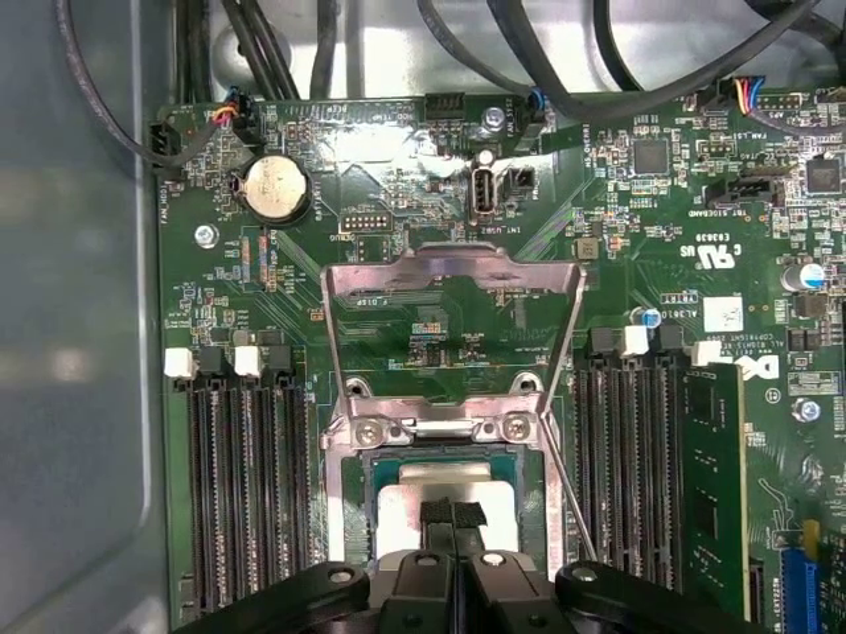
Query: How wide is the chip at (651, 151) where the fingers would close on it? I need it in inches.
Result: approx. 0.5 inches
